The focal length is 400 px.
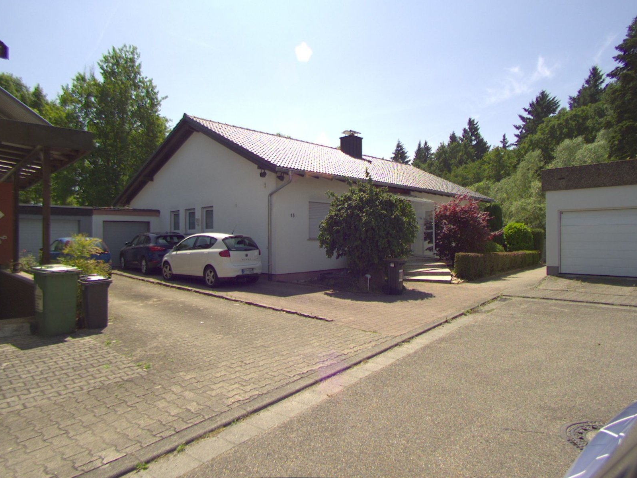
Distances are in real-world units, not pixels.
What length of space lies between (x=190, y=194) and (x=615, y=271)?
1576cm

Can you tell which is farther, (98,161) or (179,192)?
(98,161)

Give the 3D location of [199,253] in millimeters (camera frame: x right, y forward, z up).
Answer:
(-3628, 11854, -443)

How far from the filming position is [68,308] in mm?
6061

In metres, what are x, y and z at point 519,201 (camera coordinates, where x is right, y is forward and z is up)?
(24.37, 49.63, 4.40)

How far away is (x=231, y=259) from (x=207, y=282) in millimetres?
1077

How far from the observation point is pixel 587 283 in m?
11.7

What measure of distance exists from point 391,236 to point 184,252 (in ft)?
21.3

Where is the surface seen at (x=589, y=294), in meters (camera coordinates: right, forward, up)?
(6.84, 10.44, -1.35)

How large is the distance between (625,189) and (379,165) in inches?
433

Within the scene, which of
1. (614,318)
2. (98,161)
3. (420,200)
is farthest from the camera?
(98,161)

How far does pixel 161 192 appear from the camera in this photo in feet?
62.7

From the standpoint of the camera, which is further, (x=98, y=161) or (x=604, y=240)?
(x=98, y=161)

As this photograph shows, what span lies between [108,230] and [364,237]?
13319mm

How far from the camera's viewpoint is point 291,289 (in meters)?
11.2

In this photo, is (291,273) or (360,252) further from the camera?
(291,273)

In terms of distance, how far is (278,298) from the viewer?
9753 mm

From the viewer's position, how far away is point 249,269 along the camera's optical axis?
1169 centimetres

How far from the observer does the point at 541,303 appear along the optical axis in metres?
9.38

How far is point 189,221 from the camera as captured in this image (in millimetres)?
20554

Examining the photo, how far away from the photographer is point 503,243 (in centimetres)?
2177

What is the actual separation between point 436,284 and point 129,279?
1037 cm

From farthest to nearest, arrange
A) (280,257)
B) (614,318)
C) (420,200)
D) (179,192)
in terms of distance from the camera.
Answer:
(179,192) → (420,200) → (280,257) → (614,318)
